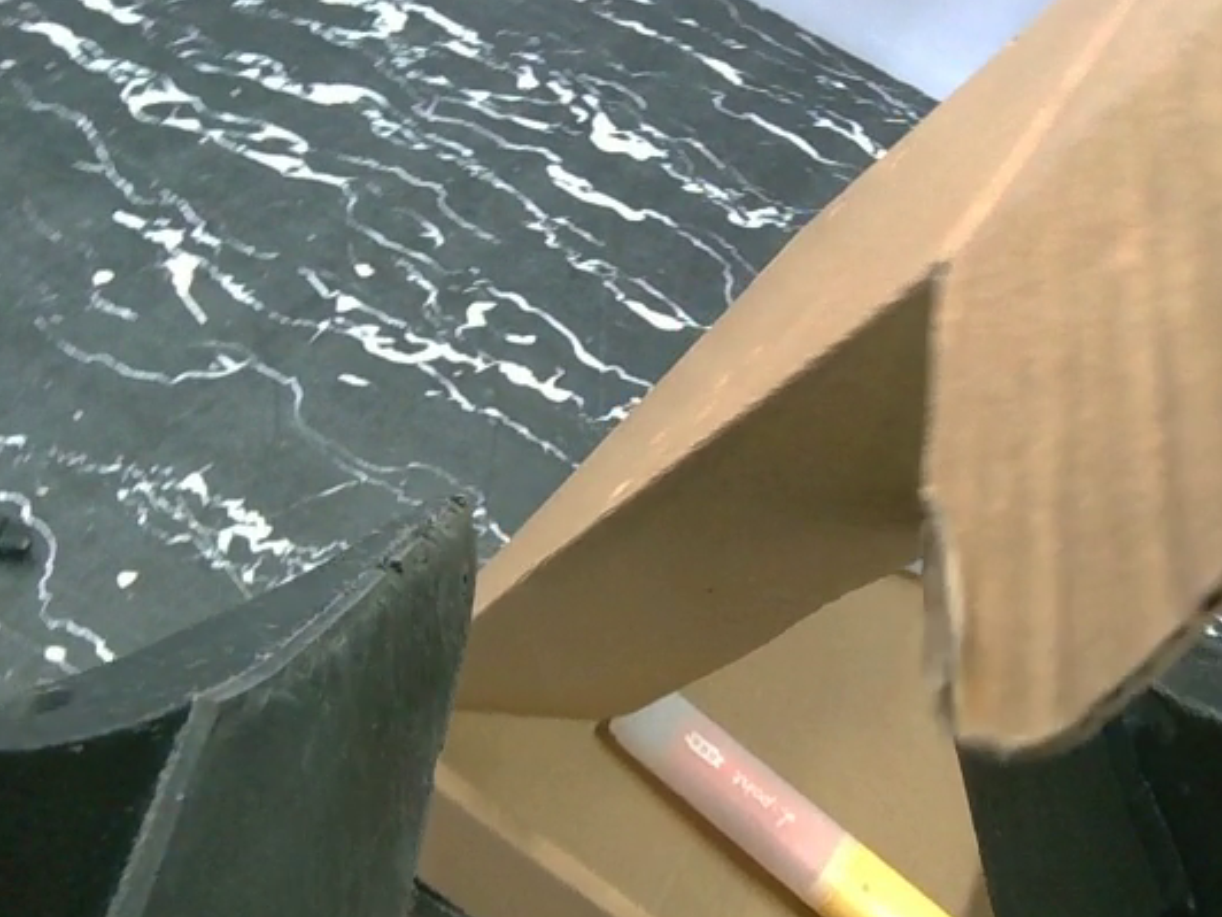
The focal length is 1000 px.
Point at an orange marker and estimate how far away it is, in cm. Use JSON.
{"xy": [855, 890], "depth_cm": 27.5}
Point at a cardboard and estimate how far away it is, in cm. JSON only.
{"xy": [1050, 357], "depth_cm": 7.3}
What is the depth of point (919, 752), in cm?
33.1
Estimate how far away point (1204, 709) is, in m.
0.071
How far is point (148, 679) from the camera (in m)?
0.079
